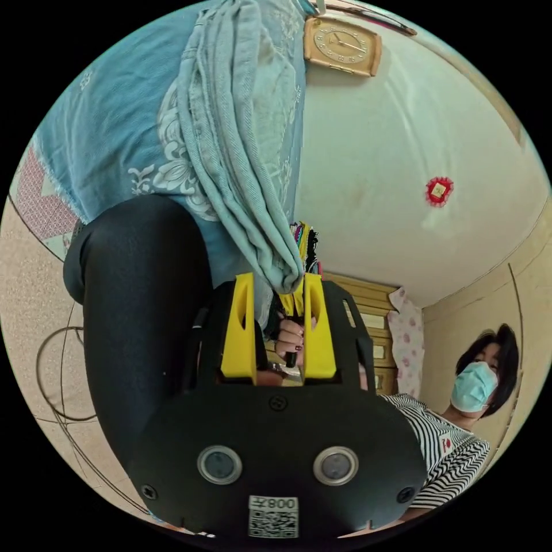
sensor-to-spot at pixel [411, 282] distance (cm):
191
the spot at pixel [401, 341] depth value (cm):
173
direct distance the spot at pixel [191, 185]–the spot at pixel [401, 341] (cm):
256
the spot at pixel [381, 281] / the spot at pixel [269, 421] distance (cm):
260
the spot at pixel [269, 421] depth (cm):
4
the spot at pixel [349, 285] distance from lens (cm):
219
